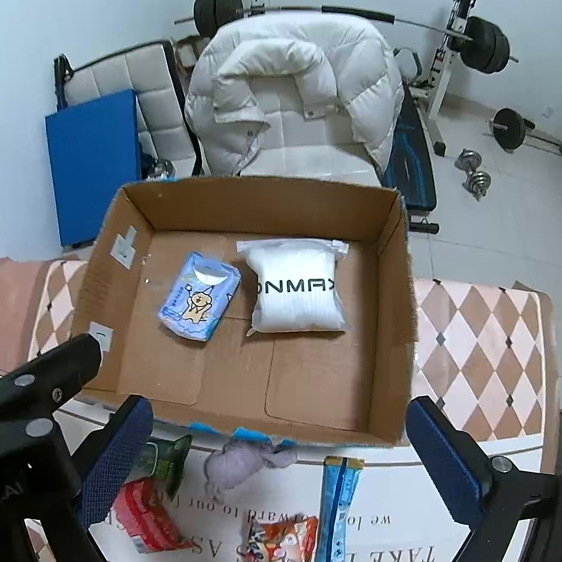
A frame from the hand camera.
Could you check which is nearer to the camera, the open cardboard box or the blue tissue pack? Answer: The open cardboard box
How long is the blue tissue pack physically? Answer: 3.8 in
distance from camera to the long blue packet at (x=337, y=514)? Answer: 10.8 in
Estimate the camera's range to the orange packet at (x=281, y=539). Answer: 10.6 in
